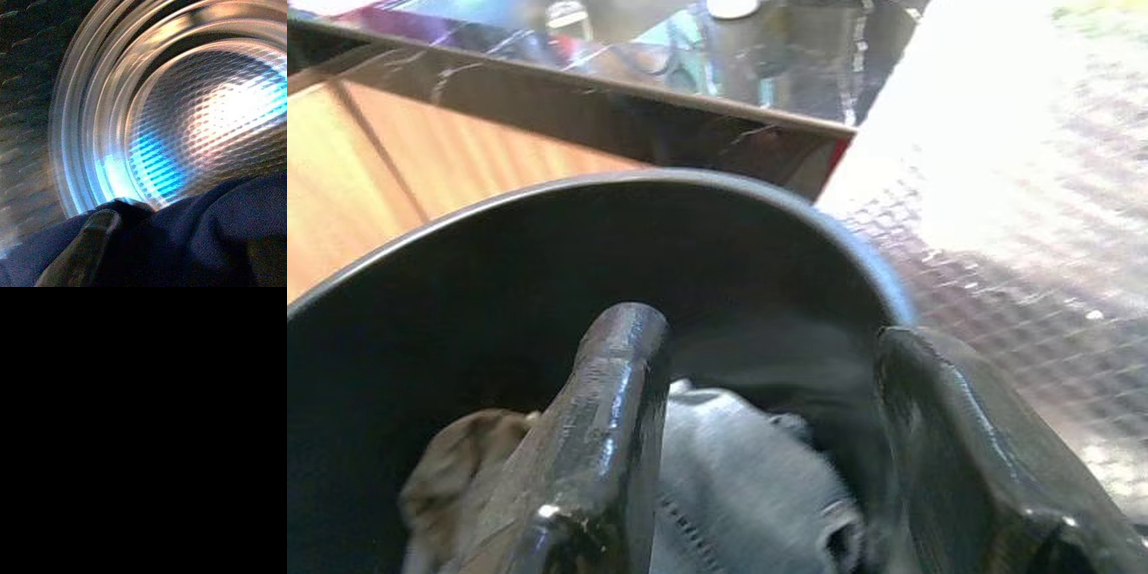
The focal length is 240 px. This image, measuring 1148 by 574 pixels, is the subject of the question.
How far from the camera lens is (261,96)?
1.223 feet

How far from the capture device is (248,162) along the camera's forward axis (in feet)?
1.289

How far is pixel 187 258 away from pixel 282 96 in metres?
0.360

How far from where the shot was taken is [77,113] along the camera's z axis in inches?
18.20

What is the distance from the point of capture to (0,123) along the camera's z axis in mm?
388

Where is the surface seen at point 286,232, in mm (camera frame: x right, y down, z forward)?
(38, 24, 64)

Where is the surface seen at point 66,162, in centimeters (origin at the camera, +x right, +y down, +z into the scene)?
(-14.6, 3.7, 45.8)

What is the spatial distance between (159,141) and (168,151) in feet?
0.079

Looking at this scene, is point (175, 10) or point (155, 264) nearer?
point (155, 264)

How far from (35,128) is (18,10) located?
0.616ft

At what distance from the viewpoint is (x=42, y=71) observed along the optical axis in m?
0.412

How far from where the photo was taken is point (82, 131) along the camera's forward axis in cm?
46.7

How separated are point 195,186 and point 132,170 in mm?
125

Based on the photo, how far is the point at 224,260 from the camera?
0.233 feet

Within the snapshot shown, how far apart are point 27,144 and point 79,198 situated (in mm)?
135

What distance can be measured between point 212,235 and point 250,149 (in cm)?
35.2

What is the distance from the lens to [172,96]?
0.436 metres

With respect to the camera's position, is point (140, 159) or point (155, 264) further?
point (140, 159)

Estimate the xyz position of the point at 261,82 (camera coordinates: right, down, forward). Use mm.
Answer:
(182, -93, 370)

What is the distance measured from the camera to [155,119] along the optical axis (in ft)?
1.499

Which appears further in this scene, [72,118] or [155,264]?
[72,118]
